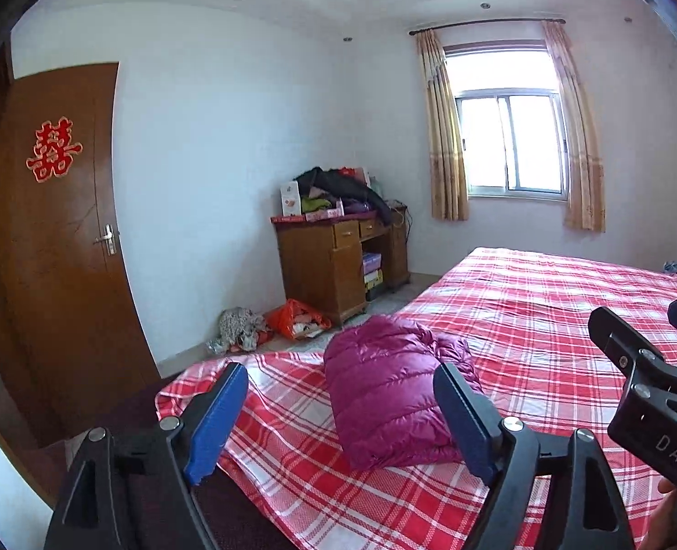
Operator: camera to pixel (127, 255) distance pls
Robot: 1.26 m
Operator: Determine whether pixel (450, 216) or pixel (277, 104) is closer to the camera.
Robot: pixel (277, 104)
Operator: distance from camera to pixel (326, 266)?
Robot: 1.89 m
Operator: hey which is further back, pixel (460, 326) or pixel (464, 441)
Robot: pixel (460, 326)
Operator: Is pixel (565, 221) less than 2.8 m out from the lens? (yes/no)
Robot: yes
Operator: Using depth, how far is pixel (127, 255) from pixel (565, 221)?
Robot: 3.14 m
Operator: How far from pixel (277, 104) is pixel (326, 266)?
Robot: 1.38 m
